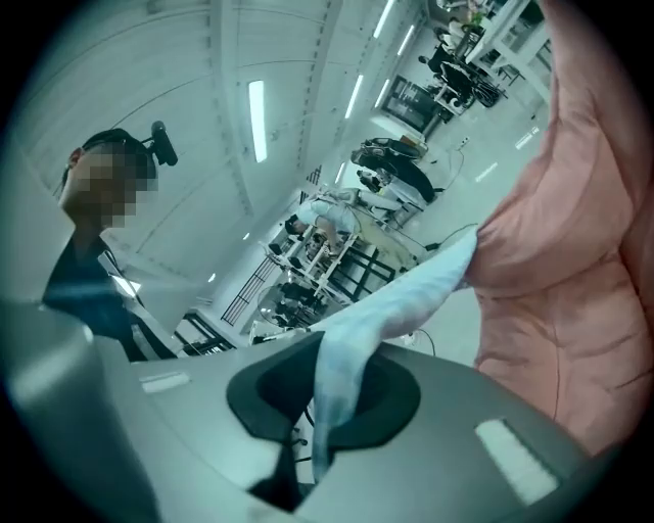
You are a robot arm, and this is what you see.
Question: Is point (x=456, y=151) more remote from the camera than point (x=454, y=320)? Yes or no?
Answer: yes

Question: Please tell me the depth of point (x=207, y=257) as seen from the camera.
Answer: 2.81 m

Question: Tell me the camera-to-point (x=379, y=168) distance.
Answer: 2.01 m

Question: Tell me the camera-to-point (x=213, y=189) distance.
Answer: 1.97 m

